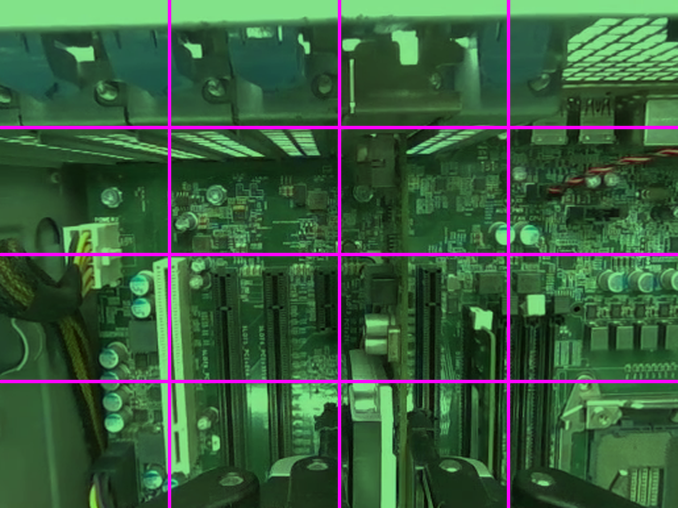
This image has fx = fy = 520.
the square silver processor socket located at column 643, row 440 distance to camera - 8.5 in
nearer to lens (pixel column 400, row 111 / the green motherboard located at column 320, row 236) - pixel column 400, row 111
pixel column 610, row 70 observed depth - 6.0 in
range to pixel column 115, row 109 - 3.9 in
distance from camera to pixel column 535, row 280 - 8.2 in
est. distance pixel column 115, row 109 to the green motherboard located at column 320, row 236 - 4.7 in
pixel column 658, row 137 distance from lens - 7.0 in
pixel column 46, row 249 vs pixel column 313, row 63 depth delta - 3.7 in
